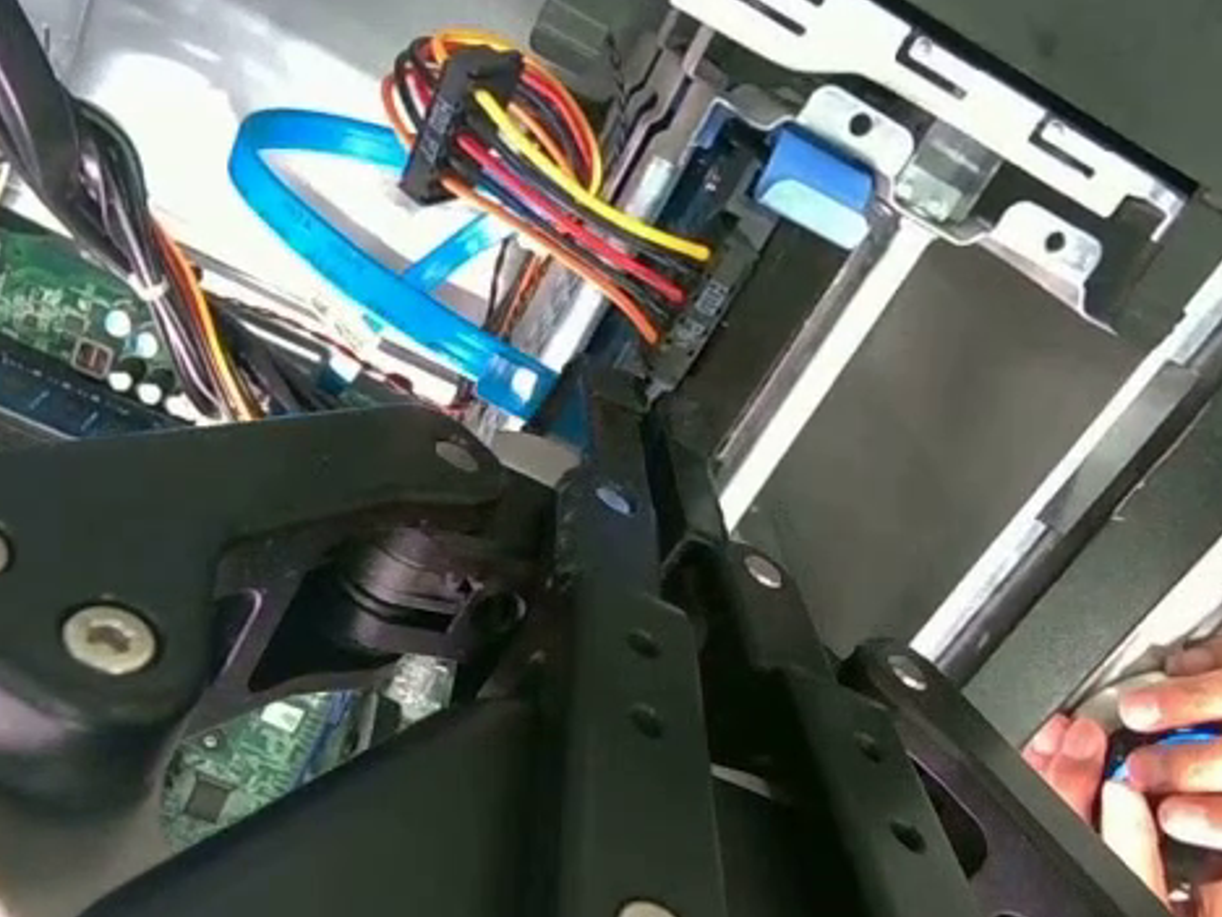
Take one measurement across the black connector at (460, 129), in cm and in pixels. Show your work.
Physical size ≈ 2.5 cm
Edge pixels: (430, 204), (491, 52)
Size in pixels = sqrt((491 - 430)^2 + (204 - 52)^2) = 164 px
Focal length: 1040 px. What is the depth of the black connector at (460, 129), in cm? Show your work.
Distance = focal length * physical size / size in pixels = 1040 * 2.5 / 164 = 15.9 cm
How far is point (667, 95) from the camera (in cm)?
20.0
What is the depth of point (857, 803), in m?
0.08
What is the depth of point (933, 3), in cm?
12.8
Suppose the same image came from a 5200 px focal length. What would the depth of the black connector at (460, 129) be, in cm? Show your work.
Distance = focal length * physical size / size in pixels = 5200 * 2.5 / 164 = 79.3 cm
